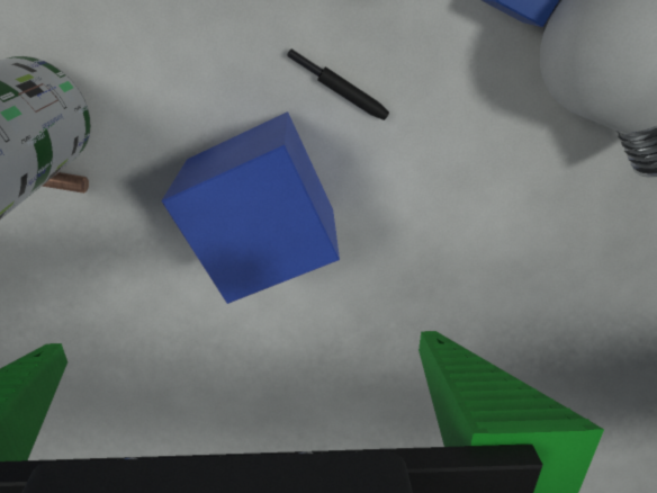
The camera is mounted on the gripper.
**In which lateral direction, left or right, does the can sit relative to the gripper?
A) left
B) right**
A

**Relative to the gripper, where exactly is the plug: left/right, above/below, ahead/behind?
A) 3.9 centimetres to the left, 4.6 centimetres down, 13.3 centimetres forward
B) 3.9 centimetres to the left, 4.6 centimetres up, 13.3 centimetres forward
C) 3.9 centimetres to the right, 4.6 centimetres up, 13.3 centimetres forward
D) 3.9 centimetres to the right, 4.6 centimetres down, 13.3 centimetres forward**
C

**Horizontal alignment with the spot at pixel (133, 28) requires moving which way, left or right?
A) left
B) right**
A

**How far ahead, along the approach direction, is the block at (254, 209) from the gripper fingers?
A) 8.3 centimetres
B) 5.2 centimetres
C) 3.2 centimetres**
A

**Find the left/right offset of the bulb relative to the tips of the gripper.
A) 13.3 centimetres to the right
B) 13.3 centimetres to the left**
A

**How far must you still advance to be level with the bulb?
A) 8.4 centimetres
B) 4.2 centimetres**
A

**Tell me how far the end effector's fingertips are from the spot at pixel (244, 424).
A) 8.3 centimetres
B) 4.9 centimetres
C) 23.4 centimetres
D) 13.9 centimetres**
C

